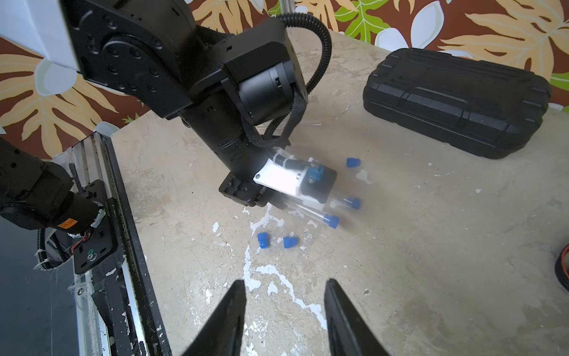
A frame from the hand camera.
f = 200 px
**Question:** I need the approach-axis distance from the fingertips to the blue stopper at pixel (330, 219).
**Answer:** 18.9 cm more.

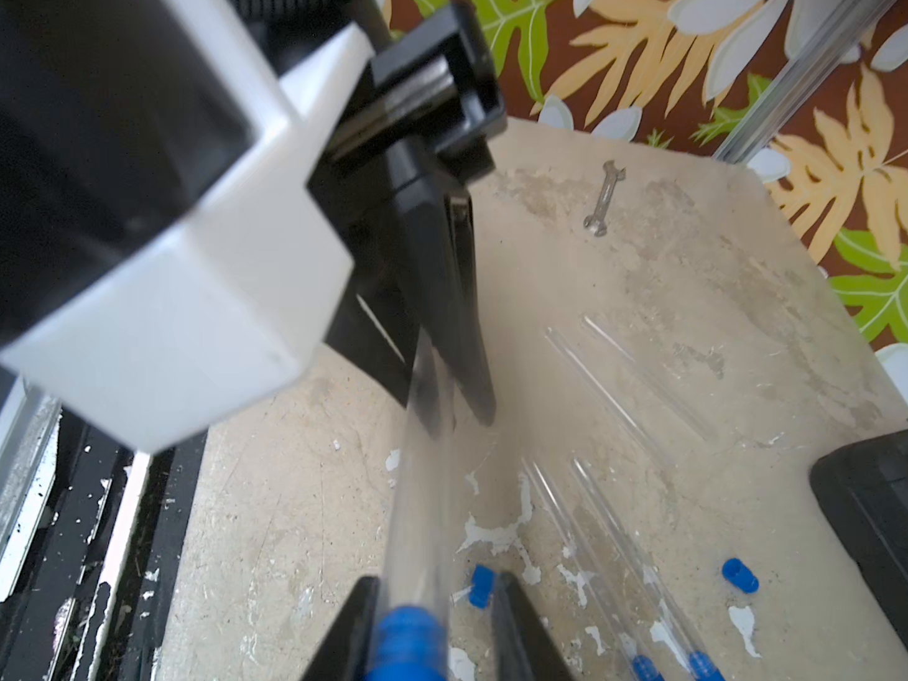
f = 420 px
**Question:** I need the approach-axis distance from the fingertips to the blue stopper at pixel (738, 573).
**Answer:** 14.9 cm more.

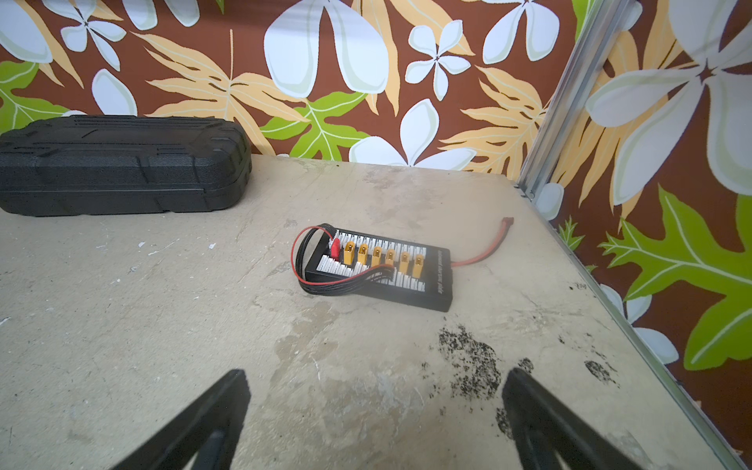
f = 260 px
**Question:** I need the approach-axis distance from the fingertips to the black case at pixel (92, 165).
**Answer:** 20.6 cm more.

